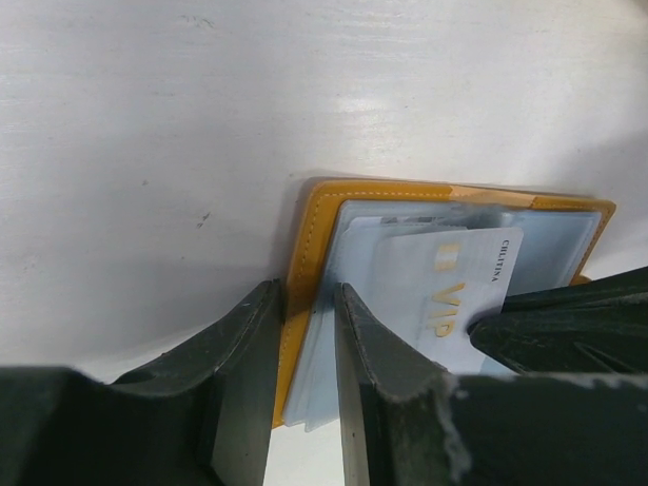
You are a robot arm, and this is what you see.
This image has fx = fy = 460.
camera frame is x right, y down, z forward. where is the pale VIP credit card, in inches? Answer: (1.7, 0.5, 6.5)
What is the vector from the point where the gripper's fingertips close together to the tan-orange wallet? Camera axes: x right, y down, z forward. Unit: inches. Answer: (0.3, -1.2, -0.5)
